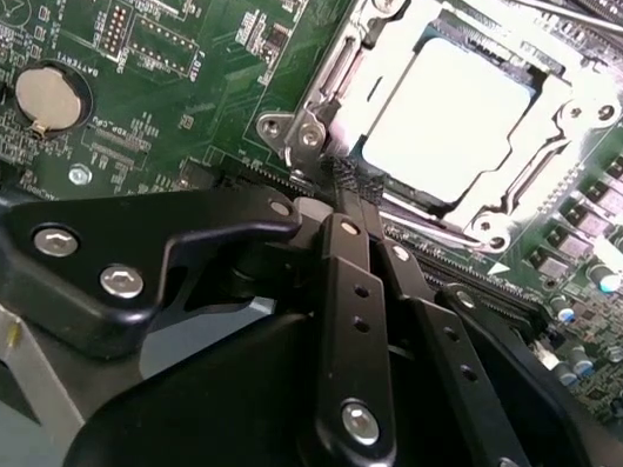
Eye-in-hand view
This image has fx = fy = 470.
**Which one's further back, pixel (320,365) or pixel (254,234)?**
pixel (254,234)

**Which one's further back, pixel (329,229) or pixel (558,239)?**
pixel (558,239)

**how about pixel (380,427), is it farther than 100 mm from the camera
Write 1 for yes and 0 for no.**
0

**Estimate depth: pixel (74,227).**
around 77 mm

